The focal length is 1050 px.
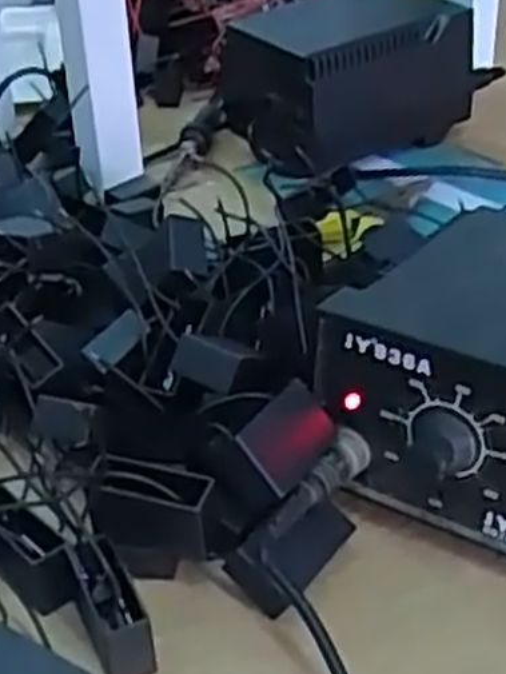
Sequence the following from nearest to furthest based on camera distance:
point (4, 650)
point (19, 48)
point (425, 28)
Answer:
point (4, 650) < point (425, 28) < point (19, 48)

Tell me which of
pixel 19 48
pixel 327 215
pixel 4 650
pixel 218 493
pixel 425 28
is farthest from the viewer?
pixel 19 48

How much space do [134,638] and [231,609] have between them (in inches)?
1.93

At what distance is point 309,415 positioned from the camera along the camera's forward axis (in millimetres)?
417

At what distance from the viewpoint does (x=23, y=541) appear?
391 mm

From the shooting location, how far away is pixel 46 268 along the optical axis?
1.748 ft

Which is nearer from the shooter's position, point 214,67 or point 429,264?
point 429,264

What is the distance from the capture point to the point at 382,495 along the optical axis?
16.61 inches

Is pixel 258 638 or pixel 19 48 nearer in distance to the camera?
pixel 258 638

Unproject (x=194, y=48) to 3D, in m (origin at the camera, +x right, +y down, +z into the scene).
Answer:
(-0.046, -0.224, 0.827)

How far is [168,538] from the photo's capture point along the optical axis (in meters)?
0.392

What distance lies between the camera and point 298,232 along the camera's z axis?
520mm

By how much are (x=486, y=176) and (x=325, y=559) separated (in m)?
0.373

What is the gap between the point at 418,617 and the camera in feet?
1.271

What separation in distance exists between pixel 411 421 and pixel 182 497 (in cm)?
9.2

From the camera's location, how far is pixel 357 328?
1.299ft

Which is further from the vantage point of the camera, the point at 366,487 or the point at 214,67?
the point at 214,67

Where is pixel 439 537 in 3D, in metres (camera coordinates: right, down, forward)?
(0.075, 0.080, 0.418)

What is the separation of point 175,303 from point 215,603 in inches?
5.22

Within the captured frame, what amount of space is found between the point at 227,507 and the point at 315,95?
358mm

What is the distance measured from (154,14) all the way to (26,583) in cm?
61.3

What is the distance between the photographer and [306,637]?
15.12 inches

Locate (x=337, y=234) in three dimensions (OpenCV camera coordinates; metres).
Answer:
(0.051, -0.062, 0.635)
